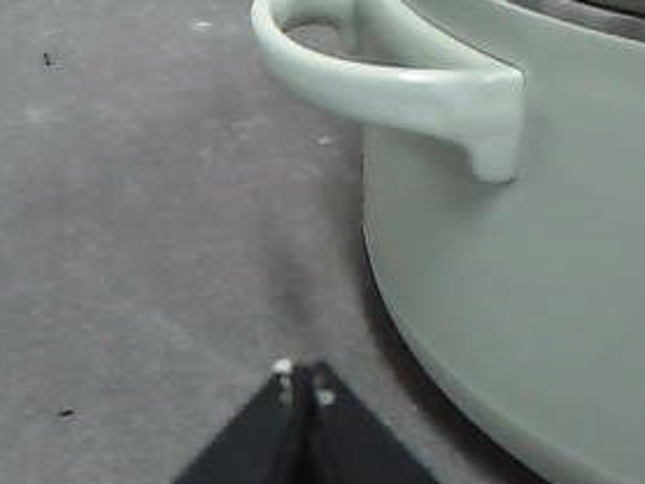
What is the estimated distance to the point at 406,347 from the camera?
12.69 inches

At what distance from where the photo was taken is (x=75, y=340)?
0.335 metres

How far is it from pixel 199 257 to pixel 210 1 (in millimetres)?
222

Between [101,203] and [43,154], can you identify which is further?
[43,154]

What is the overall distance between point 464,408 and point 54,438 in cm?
11.7

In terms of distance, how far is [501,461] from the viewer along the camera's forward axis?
0.931 feet

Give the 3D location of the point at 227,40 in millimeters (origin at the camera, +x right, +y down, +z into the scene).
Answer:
(-46, -97, 504)

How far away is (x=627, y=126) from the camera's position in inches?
7.45

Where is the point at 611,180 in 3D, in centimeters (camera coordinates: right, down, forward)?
(5.4, -1.2, 19.7)

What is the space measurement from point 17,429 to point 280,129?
0.176 m

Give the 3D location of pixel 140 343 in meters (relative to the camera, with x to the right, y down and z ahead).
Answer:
(-0.057, 0.032, 0.332)

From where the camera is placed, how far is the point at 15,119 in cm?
45.4

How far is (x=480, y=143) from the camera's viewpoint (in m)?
0.207

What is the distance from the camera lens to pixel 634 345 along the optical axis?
0.697 ft

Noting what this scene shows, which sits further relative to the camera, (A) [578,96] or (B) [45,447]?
(B) [45,447]

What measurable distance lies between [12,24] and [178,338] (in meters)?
0.273

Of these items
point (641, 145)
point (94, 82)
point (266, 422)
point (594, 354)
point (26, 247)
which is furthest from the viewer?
point (94, 82)

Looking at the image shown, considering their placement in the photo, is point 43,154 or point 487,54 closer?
point 487,54

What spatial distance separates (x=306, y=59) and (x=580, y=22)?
0.176 ft

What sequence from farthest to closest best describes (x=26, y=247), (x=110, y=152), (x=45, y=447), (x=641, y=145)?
1. (x=110, y=152)
2. (x=26, y=247)
3. (x=45, y=447)
4. (x=641, y=145)

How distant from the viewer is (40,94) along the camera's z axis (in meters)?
0.471

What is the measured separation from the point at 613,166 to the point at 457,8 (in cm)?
4.5

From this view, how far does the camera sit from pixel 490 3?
0.202m
